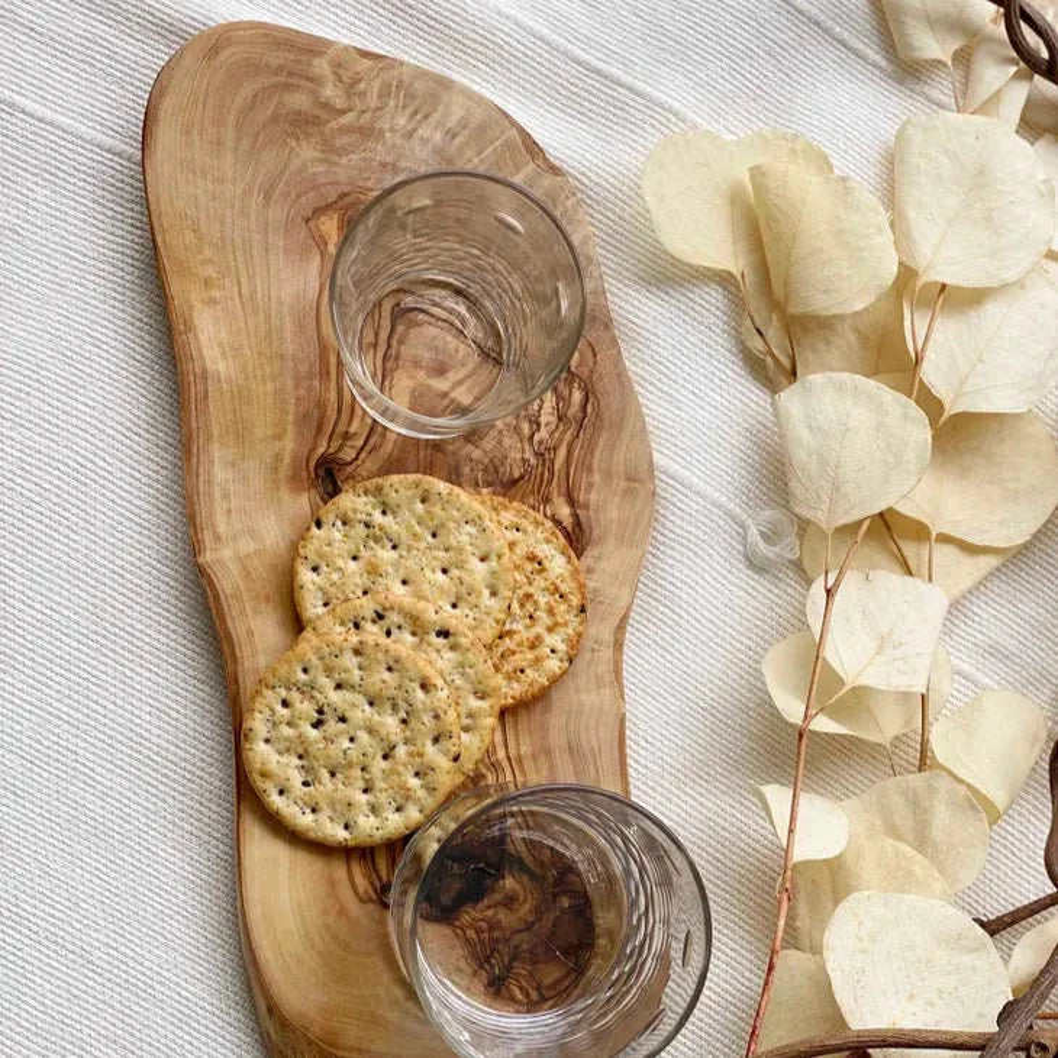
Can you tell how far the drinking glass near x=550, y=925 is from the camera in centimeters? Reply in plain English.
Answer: Along the camera's viewing axis, the drinking glass near x=550, y=925 is 62.5 cm out.
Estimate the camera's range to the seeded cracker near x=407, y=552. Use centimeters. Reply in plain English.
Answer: The camera is separated from the seeded cracker near x=407, y=552 by 63.8 cm.
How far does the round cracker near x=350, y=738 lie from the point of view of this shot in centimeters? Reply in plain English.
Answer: In camera coordinates, the round cracker near x=350, y=738 has a depth of 63.0 cm.
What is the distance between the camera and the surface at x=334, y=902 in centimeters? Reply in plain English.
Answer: The surface at x=334, y=902 is at a depth of 63.0 cm.
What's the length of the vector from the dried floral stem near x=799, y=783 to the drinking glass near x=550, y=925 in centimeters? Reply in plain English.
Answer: A straight line from the dried floral stem near x=799, y=783 to the drinking glass near x=550, y=925 would be 8.1 cm long.
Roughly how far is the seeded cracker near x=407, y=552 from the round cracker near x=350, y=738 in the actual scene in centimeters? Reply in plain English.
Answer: A straight line from the seeded cracker near x=407, y=552 to the round cracker near x=350, y=738 would be 5.5 cm long.
